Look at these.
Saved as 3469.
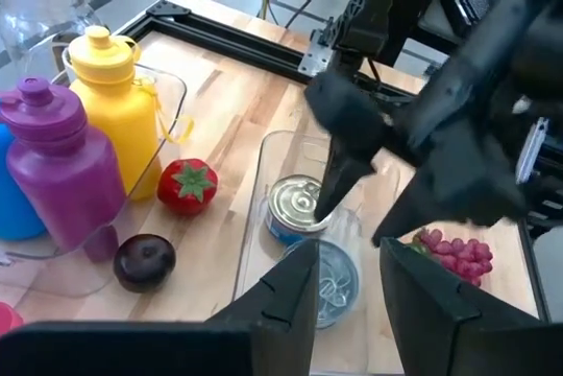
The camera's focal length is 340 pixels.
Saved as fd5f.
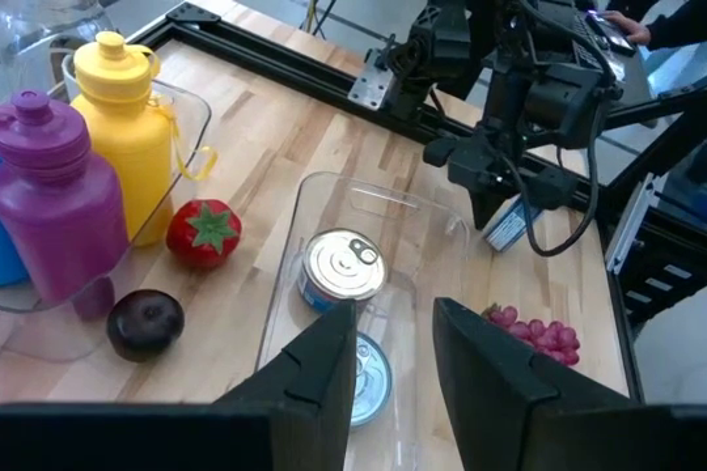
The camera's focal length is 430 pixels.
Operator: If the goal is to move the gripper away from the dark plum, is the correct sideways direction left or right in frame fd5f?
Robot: right
